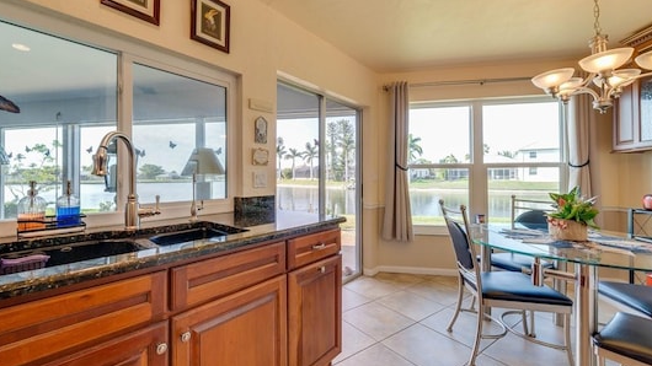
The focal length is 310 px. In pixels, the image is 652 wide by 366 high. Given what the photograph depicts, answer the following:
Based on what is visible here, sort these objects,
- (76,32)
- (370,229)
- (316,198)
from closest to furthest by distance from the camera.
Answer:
(76,32), (316,198), (370,229)

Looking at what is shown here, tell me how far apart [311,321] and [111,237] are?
1061 millimetres

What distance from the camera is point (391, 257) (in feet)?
12.7

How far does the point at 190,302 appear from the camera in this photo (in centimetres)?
107

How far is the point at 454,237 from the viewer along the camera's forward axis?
89.6 inches

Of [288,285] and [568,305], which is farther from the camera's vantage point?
[568,305]

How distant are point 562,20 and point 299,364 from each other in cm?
322

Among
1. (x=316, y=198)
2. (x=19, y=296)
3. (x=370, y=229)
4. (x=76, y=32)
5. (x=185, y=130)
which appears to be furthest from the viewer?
(x=370, y=229)

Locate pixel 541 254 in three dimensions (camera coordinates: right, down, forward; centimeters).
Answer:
(110, 37, 166)

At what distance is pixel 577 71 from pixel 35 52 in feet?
14.8

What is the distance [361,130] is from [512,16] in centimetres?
174

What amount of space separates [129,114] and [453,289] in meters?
3.26

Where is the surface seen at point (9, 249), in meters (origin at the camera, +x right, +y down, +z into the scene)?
(-1.18, 0.25, 1.07)

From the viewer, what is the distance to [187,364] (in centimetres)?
106

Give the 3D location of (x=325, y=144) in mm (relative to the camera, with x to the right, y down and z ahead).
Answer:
(-21, -408, 3238)

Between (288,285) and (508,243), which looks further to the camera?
(508,243)

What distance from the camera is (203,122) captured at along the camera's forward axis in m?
1.98

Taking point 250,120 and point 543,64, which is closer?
point 250,120

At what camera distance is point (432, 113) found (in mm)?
3856

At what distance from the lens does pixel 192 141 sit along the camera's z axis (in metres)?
1.91

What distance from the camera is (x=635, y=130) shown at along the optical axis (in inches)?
119

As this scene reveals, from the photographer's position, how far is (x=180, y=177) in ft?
6.08

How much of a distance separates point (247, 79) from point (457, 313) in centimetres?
230
